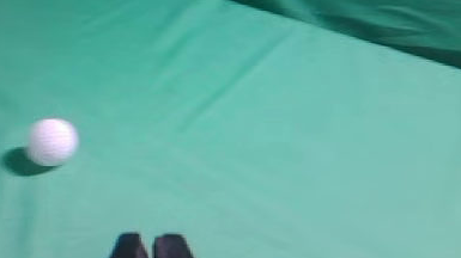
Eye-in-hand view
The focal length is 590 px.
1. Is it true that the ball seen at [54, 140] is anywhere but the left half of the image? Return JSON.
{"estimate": "no"}
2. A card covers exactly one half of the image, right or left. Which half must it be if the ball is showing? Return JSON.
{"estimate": "right"}
